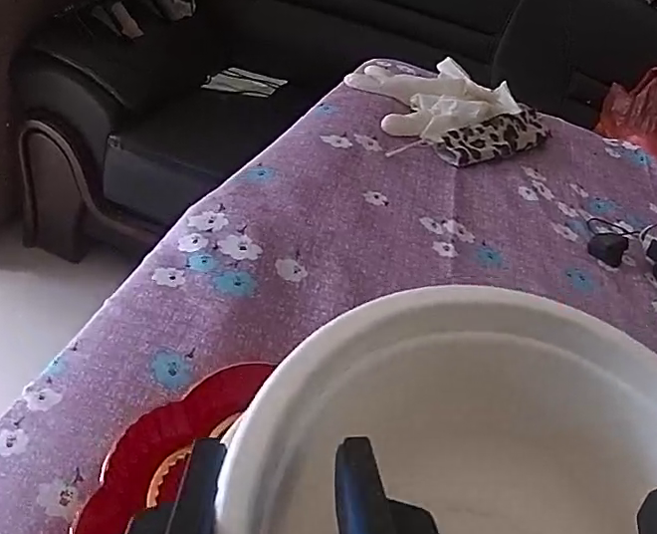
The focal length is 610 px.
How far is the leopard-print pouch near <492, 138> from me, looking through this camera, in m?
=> 0.589
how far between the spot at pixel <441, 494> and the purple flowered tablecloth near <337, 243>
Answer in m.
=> 0.276
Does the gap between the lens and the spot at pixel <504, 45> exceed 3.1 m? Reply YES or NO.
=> NO.
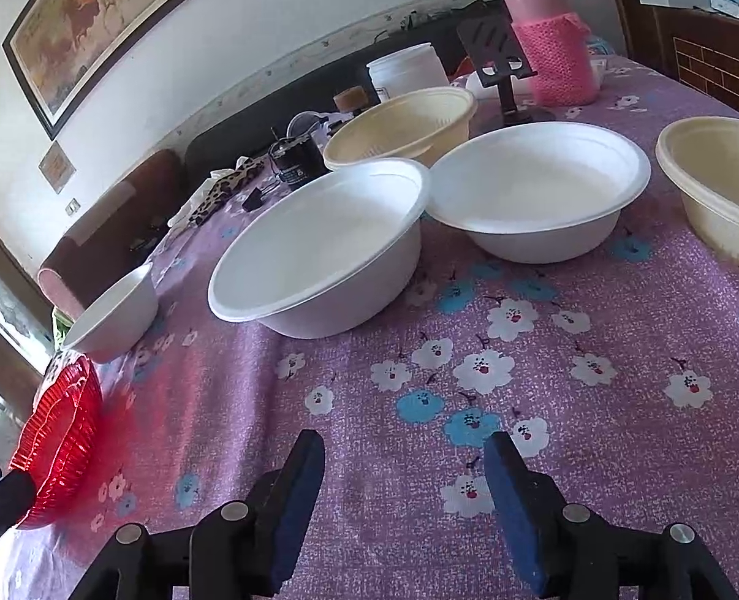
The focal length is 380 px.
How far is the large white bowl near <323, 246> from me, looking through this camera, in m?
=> 0.265
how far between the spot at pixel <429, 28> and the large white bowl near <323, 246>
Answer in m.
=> 1.424
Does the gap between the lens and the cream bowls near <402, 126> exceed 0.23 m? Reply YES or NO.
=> YES.
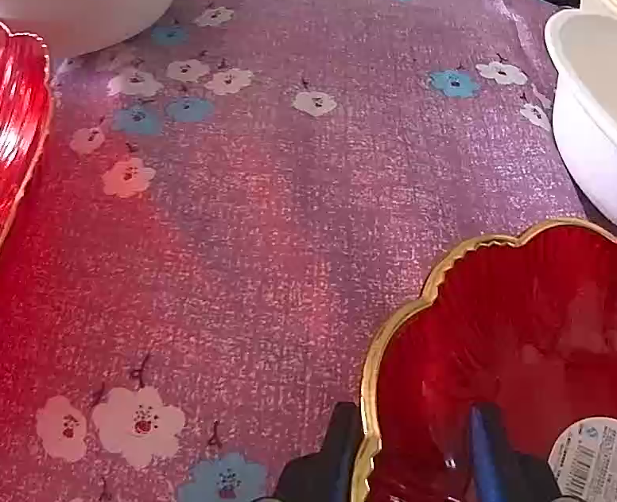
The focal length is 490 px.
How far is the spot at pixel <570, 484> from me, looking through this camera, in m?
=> 0.114
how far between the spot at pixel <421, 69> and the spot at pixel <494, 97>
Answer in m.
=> 0.039
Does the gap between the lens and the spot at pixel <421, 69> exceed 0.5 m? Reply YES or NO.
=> NO.
